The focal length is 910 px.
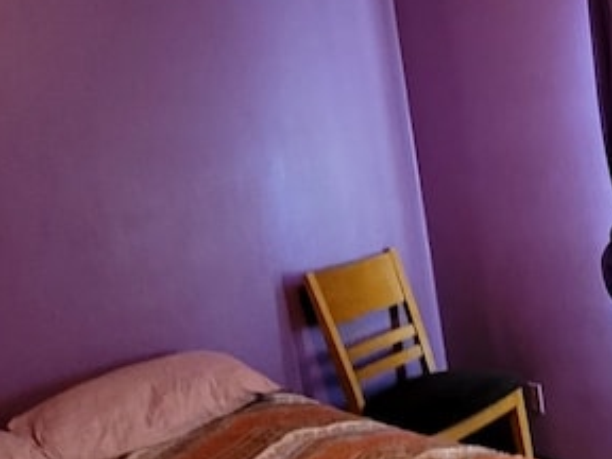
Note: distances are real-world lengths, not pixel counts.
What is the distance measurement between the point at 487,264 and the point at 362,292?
1.71ft

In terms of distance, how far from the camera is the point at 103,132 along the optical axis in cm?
262

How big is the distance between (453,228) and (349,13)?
2.87ft

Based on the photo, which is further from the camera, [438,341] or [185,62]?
[438,341]

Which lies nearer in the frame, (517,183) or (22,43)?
(22,43)

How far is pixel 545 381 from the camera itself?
325cm

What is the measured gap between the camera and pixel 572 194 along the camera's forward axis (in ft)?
9.84

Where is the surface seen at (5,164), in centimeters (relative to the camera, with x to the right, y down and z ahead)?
(-81, -17, 244)

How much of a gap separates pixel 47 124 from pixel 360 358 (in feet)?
4.38

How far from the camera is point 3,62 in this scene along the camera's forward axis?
2.44 meters

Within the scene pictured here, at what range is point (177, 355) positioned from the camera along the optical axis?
103 inches

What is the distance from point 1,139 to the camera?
243cm

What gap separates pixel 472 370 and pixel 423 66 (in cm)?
112

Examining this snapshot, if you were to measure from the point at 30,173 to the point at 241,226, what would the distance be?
71 cm

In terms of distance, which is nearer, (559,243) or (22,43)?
(22,43)

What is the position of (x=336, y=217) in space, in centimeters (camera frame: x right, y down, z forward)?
(11, -4, 318)

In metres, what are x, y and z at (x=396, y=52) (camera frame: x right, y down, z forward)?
(0.33, -0.66, 3.41)

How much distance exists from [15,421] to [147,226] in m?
0.68

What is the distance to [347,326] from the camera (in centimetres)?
318

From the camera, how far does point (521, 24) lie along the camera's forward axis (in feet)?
9.86

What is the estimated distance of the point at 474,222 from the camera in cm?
333
